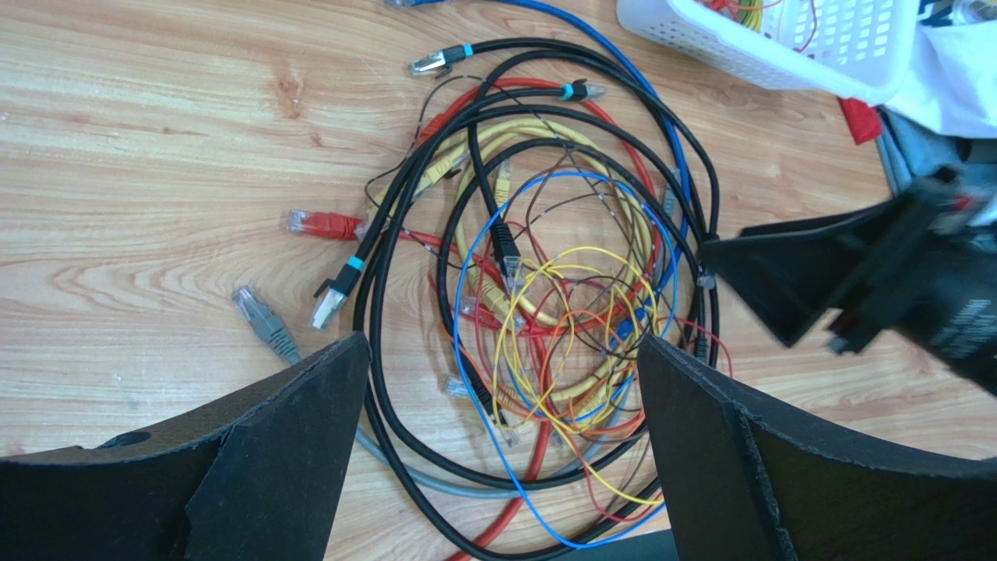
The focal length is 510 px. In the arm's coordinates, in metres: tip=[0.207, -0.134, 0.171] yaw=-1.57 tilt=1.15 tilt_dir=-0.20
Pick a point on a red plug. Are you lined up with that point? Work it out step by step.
Red plug: pixel (327, 224)
Going straight down, the gripper lands at: (387, 376)
Error right in the image ≈ -0.043 m
Error up in the image ≈ 0.080 m
Image right, in the arm's axes = (cos(yaw), sin(yaw)) = (cos(-1.57), sin(-1.57)) = (0.001, -1.000)
Image up, in the arm's axes = (-sin(yaw), cos(yaw)) = (1.000, 0.001)
Move = error right × image right + error up × image up = -0.043 × (0.001, -1.000) + 0.080 × (1.000, 0.001) = (0.080, 0.043) m
Goal = tip + move = (0.207, -0.134) + (0.080, 0.043) = (0.287, -0.091) m
Distance to move = √(0.080² + 0.043²) = 0.091 m
Lined up (within 0.02 m)? 0.091 ≥ 0.02, so no
